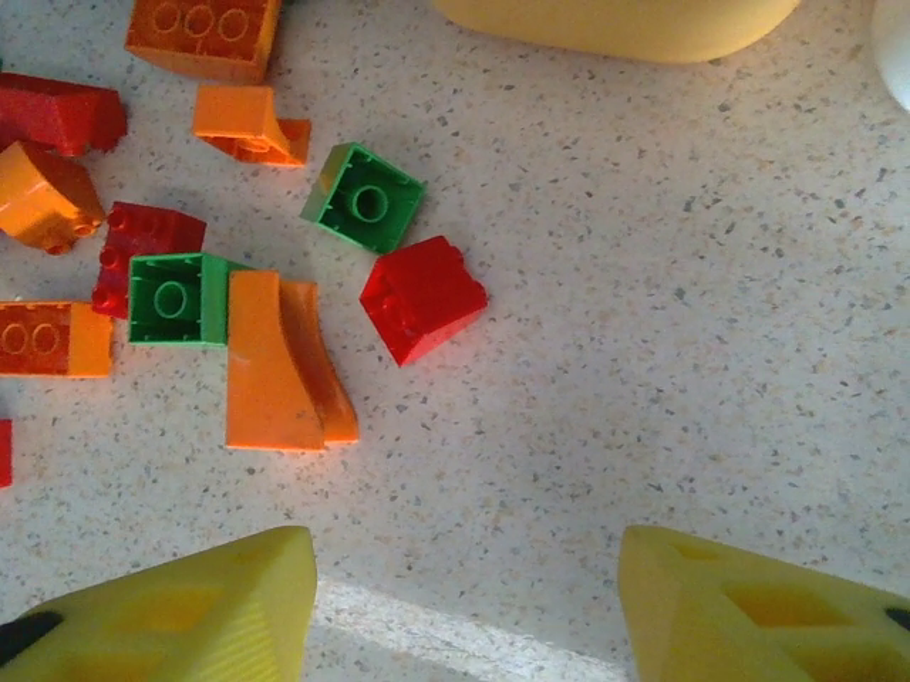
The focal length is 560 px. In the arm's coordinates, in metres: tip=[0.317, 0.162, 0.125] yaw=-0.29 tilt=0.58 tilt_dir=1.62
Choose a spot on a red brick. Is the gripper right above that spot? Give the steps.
Red brick: at (421, 297)
Spot straight below the gripper: (530, 466)
Gap right in the image ≈ -0.033 m
Gap up in the image ≈ 0.060 m
Image right, in the arm's axes = (cos(yaw), sin(yaw)) = (cos(-0.29), sin(-0.29)) = (0.958, -0.286)
Image up, in the arm's axes = (-sin(yaw), cos(yaw)) = (0.286, 0.958)
Move = gap right × image right + gap up × image up = -0.033 × (0.958, -0.286) + 0.060 × (0.286, 0.958) = (-0.014, 0.067) m
New position = tip + move = (0.317, 0.162) + (-0.014, 0.067) = (0.303, 0.229) m
Distance to move = √((-0.014)² + 0.067²) = 0.068 m
Lined up (within 0.02 m)? 0.068 ≥ 0.02, so no
